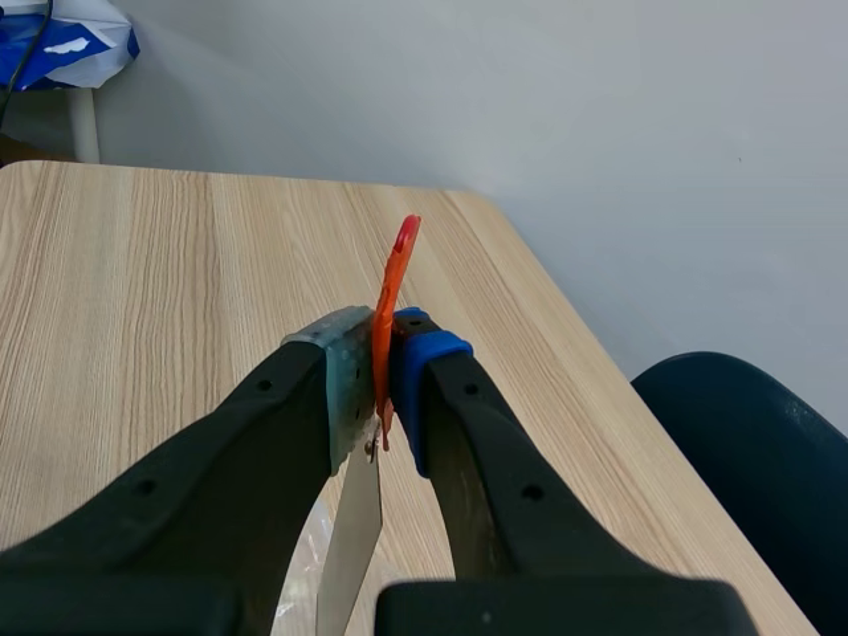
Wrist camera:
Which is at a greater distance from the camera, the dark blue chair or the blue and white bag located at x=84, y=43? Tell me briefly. the blue and white bag
